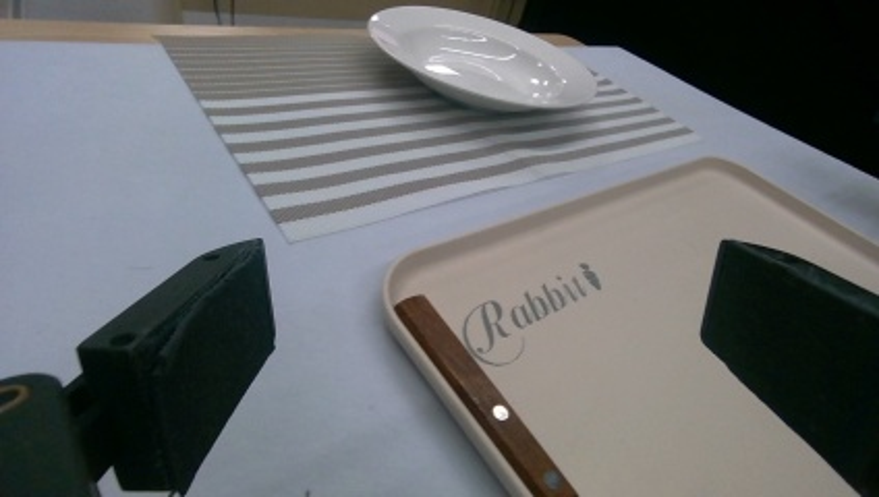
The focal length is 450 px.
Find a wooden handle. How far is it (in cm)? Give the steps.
Location: (542, 477)
Edges: (469, 411), (496, 391)
Size in pixels = sqrt((496 - 469)^2 + (411 - 391)^2) = 34 px
True size: about 1.2 cm
Depth = focal length * true size / size in pixels = 450 * 1.2 / 34 = 15.9 cm
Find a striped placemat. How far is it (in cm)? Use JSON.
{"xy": [355, 150], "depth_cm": 29.8}
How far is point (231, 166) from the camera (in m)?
0.26
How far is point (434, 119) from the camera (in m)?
0.36
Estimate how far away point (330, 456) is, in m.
0.15
